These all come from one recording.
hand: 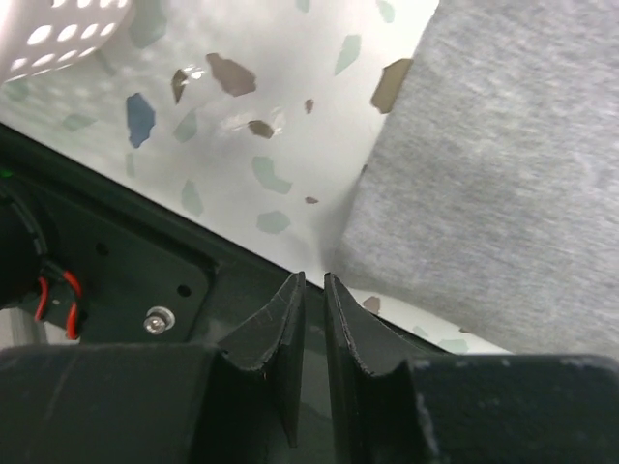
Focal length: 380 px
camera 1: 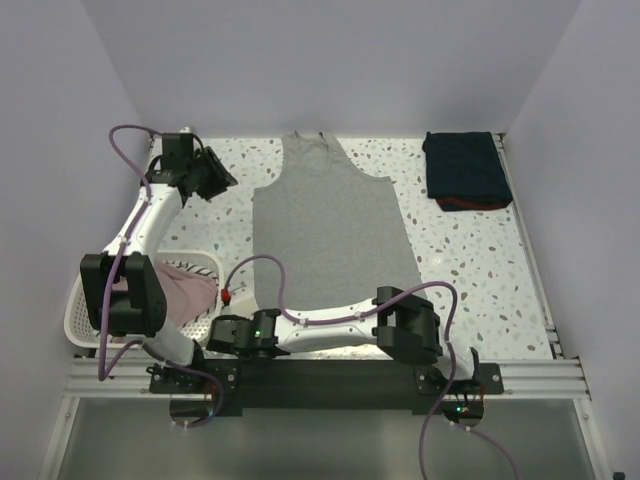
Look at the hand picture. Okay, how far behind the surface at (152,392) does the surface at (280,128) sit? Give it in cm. 12.0 cm farther.
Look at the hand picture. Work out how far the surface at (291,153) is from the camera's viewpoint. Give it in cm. Roughly 15.4 cm.
